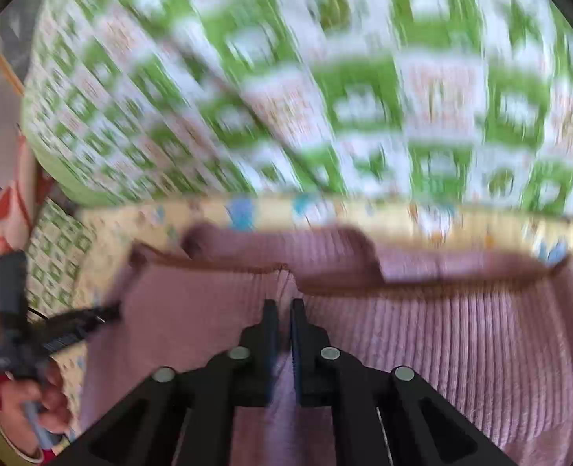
How far off is the sweater at <440, 339> from whoever took this picture in inches?
=> 3.6 in
depth of the surface at <435, 290>
[inches]
=> 4.2 in
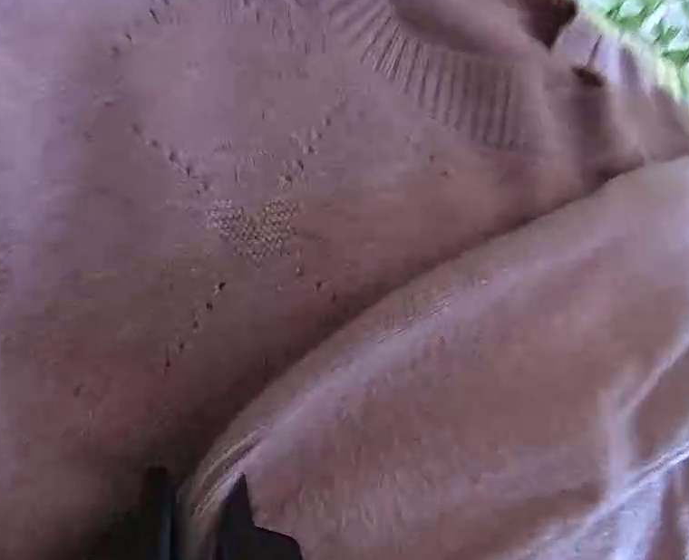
How far off is the surface at <316, 55> from whoever took this picture in inches?
=> 6.3 in
depth of the folded-in sleeve at <522, 388>
[inches]
=> 6.4 in
